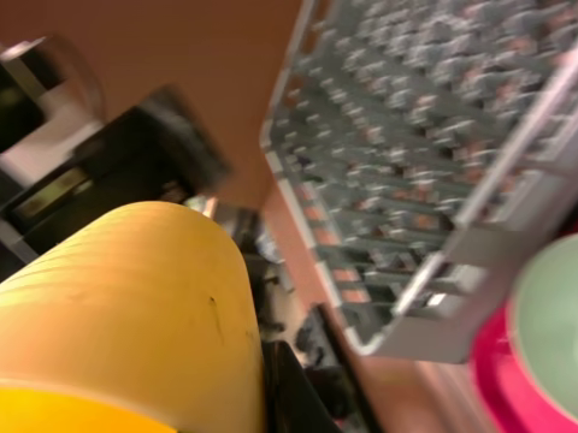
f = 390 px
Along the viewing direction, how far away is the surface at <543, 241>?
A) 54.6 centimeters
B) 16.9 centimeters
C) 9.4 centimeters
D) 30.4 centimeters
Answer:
D) 30.4 centimeters
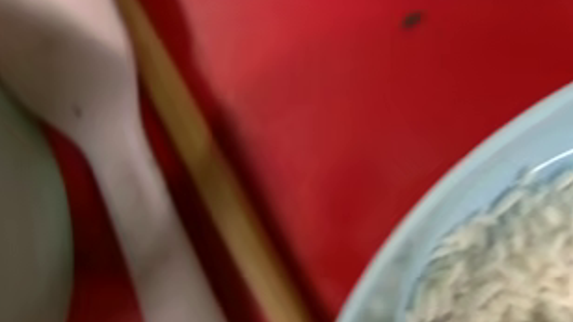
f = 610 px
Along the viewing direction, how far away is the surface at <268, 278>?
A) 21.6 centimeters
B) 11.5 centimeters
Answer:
B) 11.5 centimeters
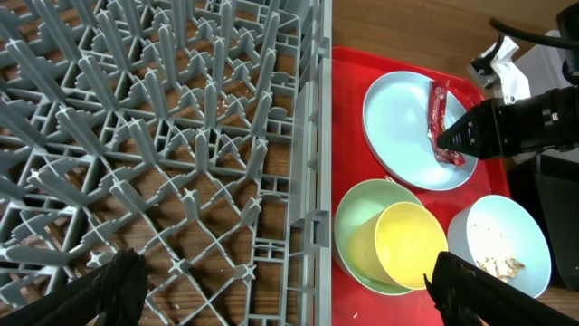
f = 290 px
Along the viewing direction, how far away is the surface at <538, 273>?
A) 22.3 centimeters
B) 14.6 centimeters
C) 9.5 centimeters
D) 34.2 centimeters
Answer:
D) 34.2 centimeters
